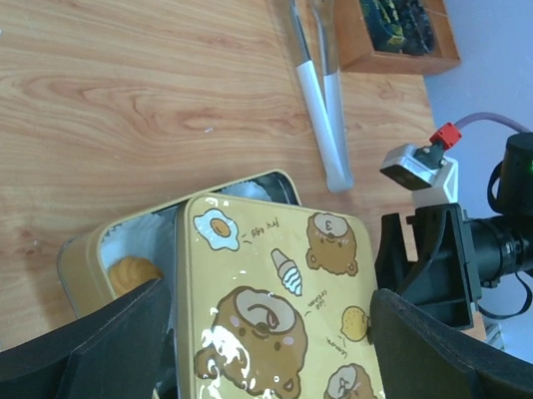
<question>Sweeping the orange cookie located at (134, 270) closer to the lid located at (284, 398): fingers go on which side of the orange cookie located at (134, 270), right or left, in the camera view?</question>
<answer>left</answer>
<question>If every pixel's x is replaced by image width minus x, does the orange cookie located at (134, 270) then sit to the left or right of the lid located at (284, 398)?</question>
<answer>right</answer>
